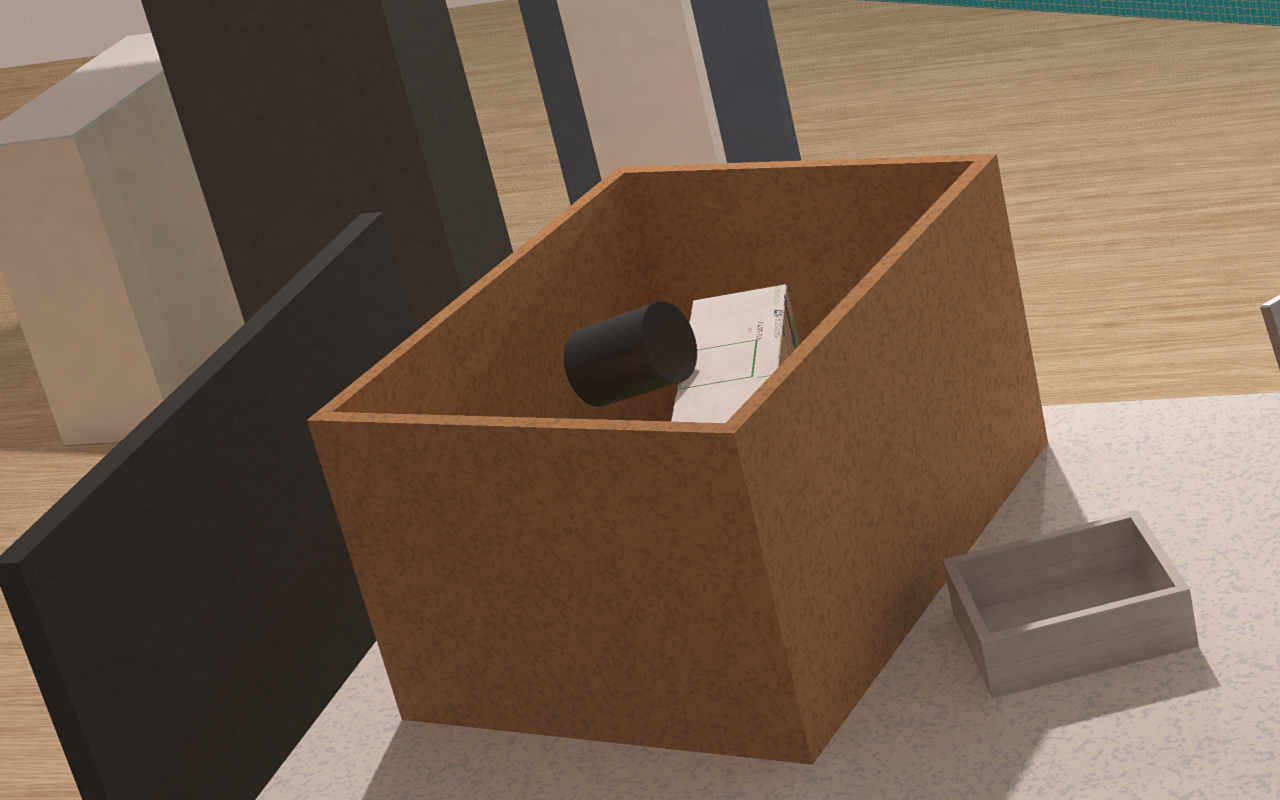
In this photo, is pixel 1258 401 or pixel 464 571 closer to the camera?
pixel 464 571

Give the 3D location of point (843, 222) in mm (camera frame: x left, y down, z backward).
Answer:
(-143, -125, -1718)

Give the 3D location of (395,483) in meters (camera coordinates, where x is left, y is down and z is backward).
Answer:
(0.149, 0.051, -1.491)

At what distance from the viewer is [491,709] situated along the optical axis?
1.54 metres

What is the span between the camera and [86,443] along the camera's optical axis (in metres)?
4.36

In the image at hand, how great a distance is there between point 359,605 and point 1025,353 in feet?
1.75

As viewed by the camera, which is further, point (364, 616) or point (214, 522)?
point (364, 616)

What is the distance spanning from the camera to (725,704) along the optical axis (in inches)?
56.89

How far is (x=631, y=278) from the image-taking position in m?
1.80

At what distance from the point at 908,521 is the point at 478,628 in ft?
0.91

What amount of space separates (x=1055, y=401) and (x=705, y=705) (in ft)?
7.45

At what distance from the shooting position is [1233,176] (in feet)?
14.03

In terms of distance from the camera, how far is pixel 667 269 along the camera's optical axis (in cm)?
181.1

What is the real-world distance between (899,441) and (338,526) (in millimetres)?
489

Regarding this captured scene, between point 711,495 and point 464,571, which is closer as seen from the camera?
point 711,495

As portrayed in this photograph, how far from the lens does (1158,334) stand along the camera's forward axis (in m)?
3.77

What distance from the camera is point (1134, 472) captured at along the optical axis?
5.465 ft

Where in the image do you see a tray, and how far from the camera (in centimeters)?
(1067, 588), 154.2 centimeters
